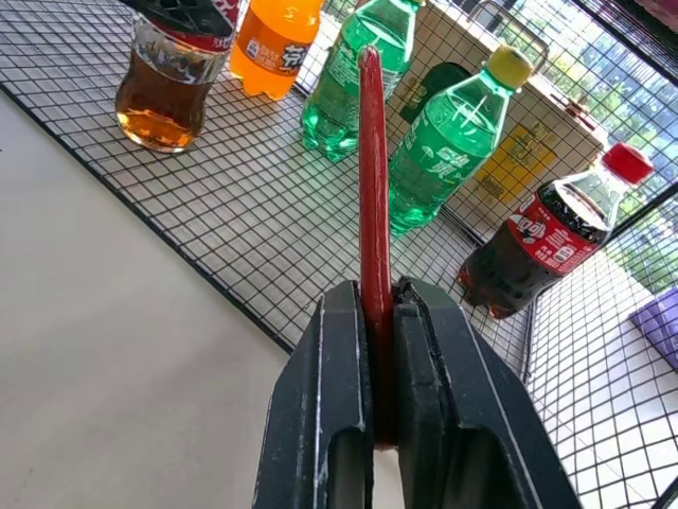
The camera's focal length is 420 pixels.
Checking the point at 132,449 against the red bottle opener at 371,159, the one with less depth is the red bottle opener at 371,159.
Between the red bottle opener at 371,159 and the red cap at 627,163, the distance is 26 centimetres.
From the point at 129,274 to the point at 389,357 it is 17 centimetres.
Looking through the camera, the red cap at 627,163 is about 28 centimetres away.
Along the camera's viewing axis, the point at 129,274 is 21 centimetres out.
